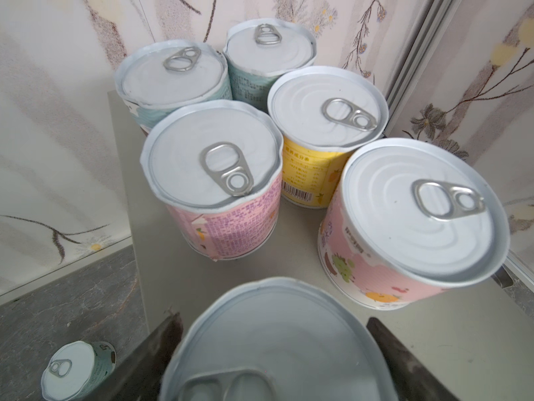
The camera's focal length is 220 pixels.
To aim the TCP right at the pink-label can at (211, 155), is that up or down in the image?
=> The gripper should go up.
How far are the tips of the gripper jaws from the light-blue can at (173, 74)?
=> Distance is 15.8 centimetres.
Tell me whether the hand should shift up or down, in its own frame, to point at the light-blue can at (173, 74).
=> It's up.
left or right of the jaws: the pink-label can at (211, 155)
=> I'd say left.
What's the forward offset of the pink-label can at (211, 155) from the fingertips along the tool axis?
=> Something like 5.4 centimetres.
